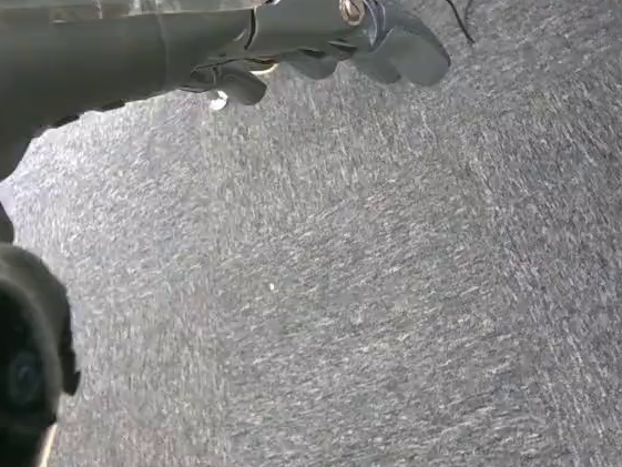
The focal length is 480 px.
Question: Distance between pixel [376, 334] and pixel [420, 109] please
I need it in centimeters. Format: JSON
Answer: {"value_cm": 33.0}

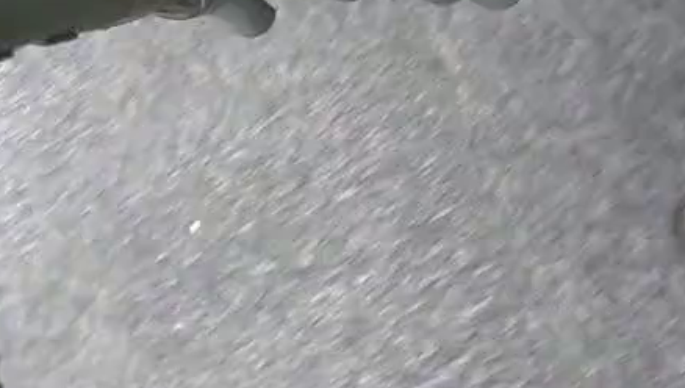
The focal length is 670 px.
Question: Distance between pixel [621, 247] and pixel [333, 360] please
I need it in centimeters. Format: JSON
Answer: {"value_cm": 29.4}

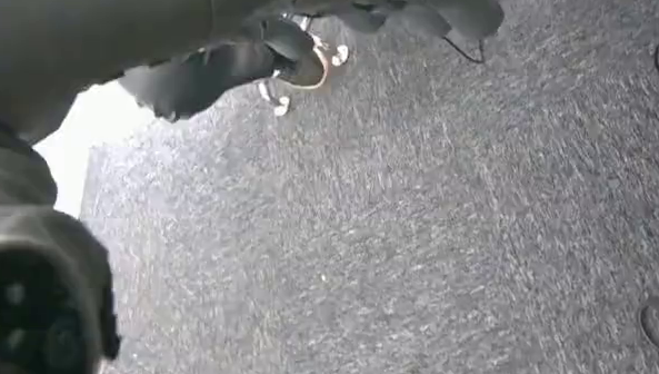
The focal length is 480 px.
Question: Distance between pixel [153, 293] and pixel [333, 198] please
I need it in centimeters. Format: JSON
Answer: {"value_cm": 57.1}

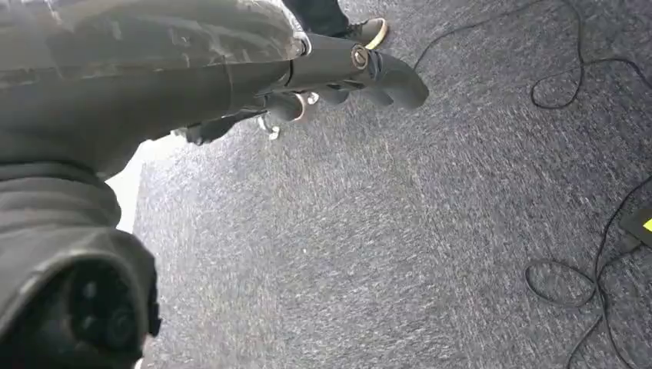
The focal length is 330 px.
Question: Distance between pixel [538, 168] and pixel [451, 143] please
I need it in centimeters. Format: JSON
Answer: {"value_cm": 16.4}

